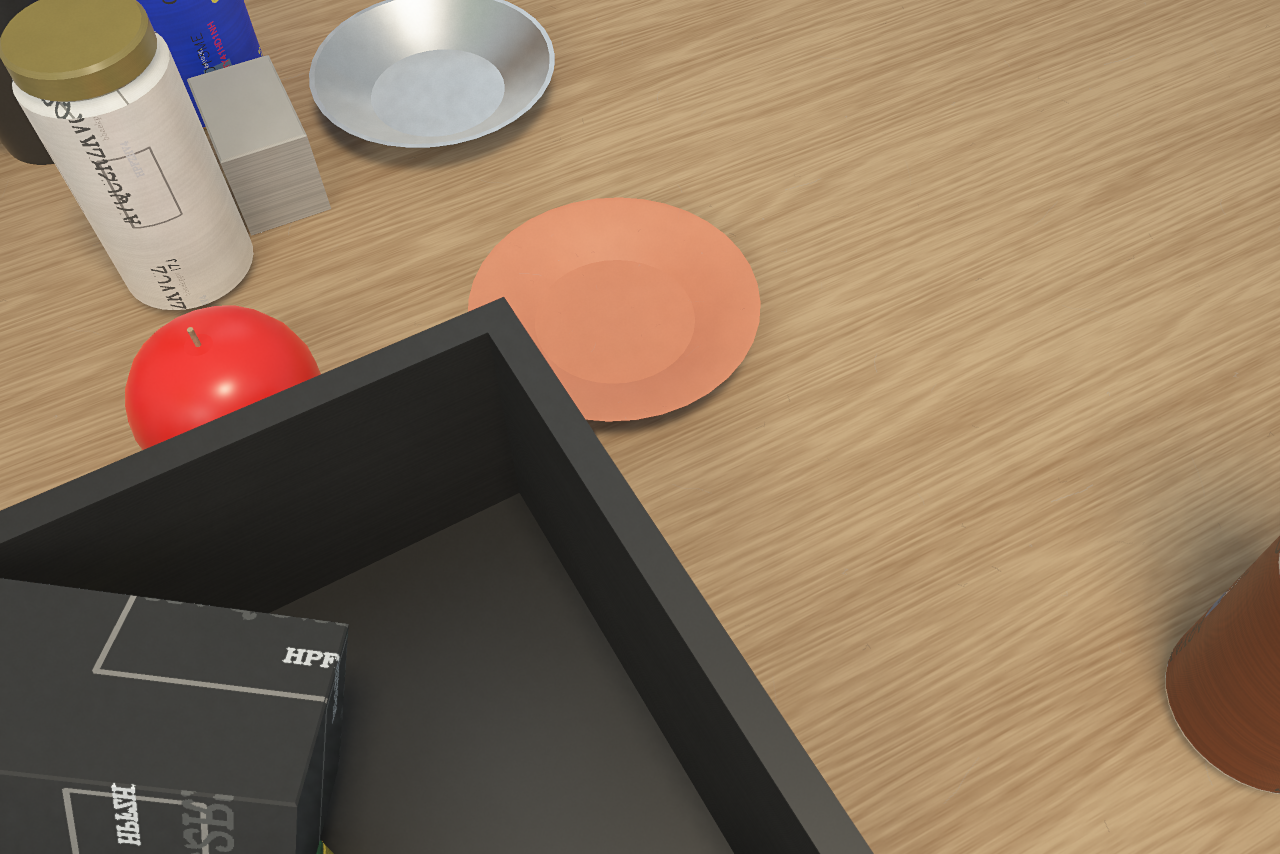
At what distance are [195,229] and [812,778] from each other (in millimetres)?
398

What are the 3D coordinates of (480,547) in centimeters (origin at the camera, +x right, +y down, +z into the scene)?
(-7.1, 5.4, 49.7)

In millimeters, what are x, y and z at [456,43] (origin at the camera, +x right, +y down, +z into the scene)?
(-115, -240, 694)

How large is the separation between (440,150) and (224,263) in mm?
148

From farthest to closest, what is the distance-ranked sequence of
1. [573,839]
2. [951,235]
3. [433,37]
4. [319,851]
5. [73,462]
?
[433,37] → [951,235] → [73,462] → [573,839] → [319,851]

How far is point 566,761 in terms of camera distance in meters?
0.442

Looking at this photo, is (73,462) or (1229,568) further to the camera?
(73,462)

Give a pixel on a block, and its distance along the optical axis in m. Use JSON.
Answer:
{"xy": [260, 144], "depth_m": 0.572}

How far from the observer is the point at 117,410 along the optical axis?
545mm

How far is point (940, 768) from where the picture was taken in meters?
0.442

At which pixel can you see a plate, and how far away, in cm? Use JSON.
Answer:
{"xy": [627, 302], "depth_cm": 57.5}

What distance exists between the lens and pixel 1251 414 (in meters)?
0.536

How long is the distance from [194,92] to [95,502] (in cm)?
30.6

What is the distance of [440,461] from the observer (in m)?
0.462

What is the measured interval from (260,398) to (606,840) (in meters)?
0.229

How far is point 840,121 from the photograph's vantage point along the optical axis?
658 millimetres

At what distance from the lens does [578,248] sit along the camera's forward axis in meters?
0.591

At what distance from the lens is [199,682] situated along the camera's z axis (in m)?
0.338

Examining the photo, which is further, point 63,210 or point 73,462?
point 63,210
